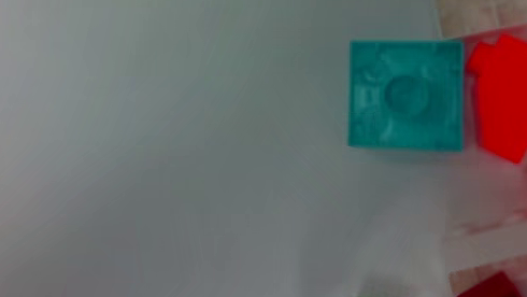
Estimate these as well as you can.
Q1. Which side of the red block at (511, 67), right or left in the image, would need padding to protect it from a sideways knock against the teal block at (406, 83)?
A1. left

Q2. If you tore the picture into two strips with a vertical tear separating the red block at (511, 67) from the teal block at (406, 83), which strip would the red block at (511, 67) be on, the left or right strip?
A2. right

